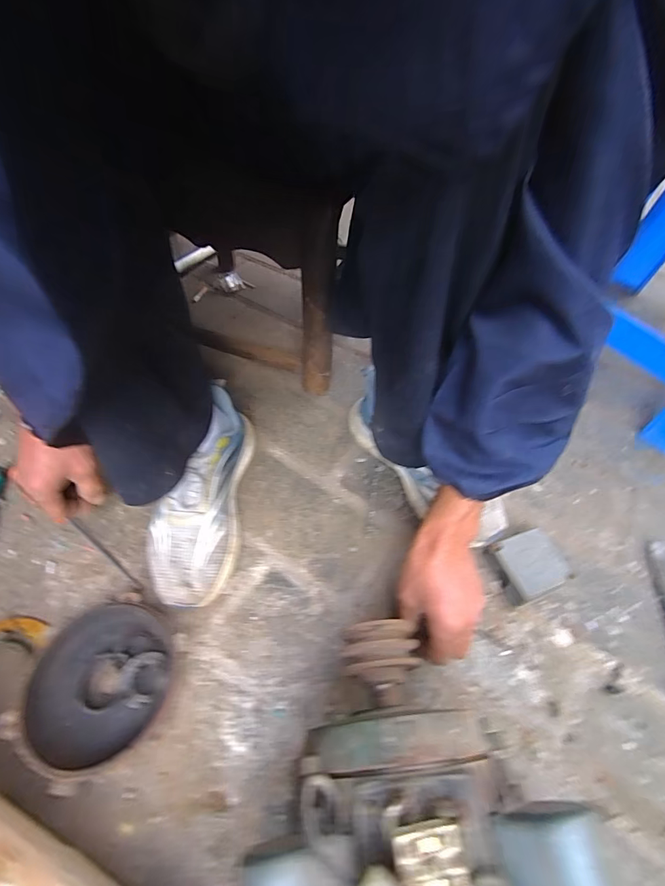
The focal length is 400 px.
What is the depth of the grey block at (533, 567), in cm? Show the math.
Edges: (513, 533), (544, 596)
Physical size ≈ 8.5 cm
Size in pixels = √((544 - 513)² + (596 - 533)²) = 70 px
Distance from the camera = focal length · physical size / size in pixels = 400 · 8.5 / 70 = 48.6 cm
